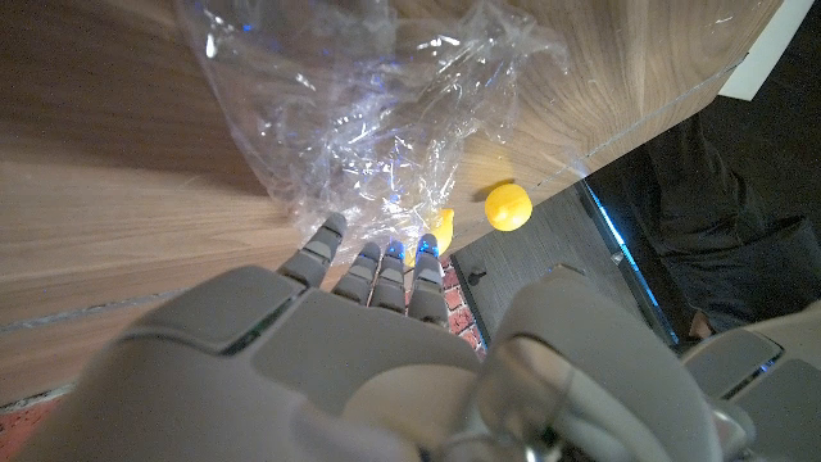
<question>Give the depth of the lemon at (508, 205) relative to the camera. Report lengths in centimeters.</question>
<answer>36.3</answer>
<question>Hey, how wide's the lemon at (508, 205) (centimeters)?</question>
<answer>5.8</answer>
